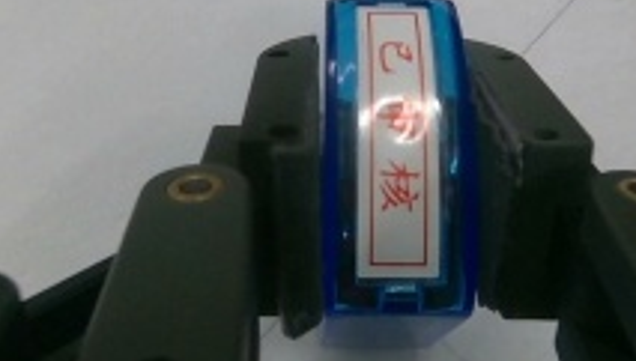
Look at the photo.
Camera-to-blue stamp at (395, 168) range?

approximately 8.8 cm

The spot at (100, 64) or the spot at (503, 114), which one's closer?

the spot at (503, 114)

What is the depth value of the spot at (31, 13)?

approximately 15.4 cm

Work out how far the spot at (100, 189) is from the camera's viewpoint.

approximately 14.2 cm

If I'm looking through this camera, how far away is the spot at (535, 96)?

approximately 9.2 cm

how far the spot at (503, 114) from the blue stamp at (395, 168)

approximately 1.7 cm

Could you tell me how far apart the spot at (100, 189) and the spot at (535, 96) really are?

approximately 9.4 cm

